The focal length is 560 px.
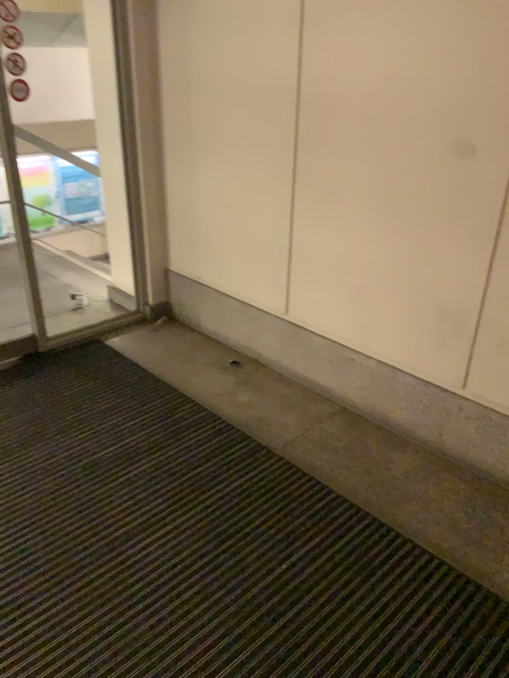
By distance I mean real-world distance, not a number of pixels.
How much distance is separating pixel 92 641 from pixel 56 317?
84.3 inches

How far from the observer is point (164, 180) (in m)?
3.08

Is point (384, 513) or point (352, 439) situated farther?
point (352, 439)

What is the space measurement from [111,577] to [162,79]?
2303 mm

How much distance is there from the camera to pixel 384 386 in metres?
2.40

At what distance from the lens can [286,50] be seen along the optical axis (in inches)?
88.3

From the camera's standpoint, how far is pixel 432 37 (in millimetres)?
1808

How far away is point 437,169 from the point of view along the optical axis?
1.94 meters

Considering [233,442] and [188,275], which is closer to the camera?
[233,442]

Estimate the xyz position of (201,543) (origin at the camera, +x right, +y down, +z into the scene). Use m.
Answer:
(-0.17, 0.70, 1.86)

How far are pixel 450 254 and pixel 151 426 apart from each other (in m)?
1.41

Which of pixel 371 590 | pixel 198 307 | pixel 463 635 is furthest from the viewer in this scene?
pixel 198 307

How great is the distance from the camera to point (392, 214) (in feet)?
6.97

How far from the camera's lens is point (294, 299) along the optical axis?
2662 millimetres

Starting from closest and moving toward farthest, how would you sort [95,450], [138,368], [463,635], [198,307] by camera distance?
[463,635] < [95,450] < [138,368] < [198,307]

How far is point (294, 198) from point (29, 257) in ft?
4.48

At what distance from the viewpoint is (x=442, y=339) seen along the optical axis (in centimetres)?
213

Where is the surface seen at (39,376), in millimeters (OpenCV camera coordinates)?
(-1063, 221, 2799)

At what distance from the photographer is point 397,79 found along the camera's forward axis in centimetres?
194

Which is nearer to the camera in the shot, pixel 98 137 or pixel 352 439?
pixel 352 439

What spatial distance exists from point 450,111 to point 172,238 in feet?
5.81

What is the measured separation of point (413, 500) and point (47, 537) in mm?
1276

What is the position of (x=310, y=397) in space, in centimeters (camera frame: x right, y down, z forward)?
(27, 31, 265)
